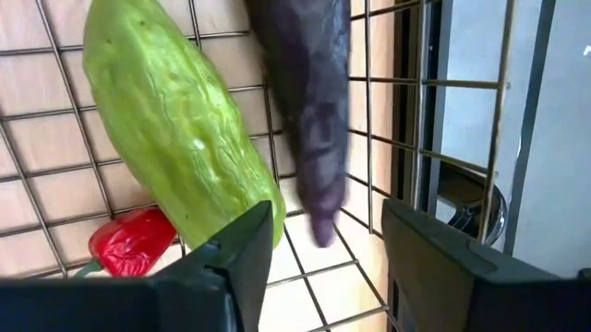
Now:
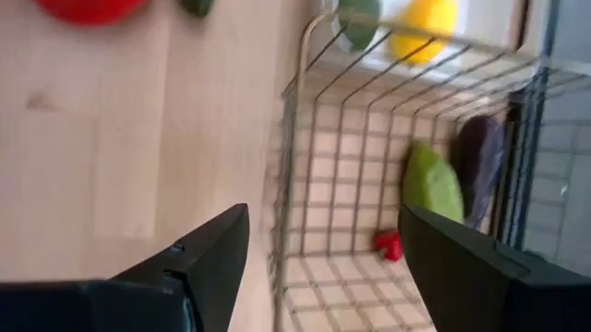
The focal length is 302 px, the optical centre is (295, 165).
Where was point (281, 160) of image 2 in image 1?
out of view
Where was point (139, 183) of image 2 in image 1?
out of view
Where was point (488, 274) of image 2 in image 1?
on the gripper
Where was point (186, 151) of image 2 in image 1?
out of view
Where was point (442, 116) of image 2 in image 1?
out of view
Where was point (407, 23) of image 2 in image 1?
out of view
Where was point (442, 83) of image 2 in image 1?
out of view
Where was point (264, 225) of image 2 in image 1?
out of view
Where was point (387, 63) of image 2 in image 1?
out of view
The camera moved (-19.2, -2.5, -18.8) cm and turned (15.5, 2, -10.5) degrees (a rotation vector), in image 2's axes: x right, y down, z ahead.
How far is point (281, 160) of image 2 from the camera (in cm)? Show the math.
In image 1: out of view, so can't triangulate
Depth by eye ≈ 28.8 cm
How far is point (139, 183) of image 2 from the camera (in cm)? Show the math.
In image 1: out of view, so can't triangulate
Depth by eye ≈ 25.4 cm
